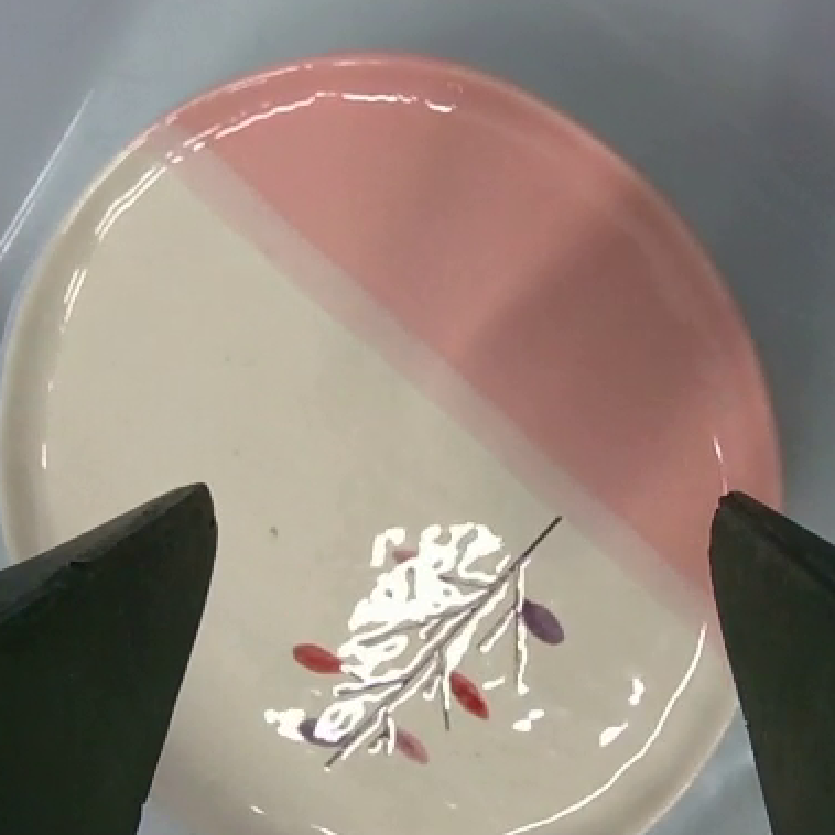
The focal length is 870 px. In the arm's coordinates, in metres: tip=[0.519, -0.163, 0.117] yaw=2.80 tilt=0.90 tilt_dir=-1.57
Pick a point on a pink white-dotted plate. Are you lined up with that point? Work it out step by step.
Pink white-dotted plate: at (369, 298)
Going straight down, the gripper lands at: (554, 476)
Gap right in the image: about -0.045 m
Gap up in the image: about 0.041 m
Image right, in the arm's axes = (cos(yaw), sin(yaw)) = (cos(2.80), sin(2.80)) = (-0.942, 0.335)
Image up, in the arm's axes = (-sin(yaw), cos(yaw)) = (-0.335, -0.942)
Move = gap right * image right + gap up * image up = -0.045 * (-0.942, 0.335) + 0.041 * (-0.335, -0.942) = (0.029, -0.054) m
Target = tip + move = (0.519, -0.163) + (0.029, -0.054) = (0.548, -0.217) m
Length of the move = sqrt(0.029^2 + (-0.054)^2) = 0.061 m
Lined up (within 0.02 m)? 0.061 >= 0.02, so no
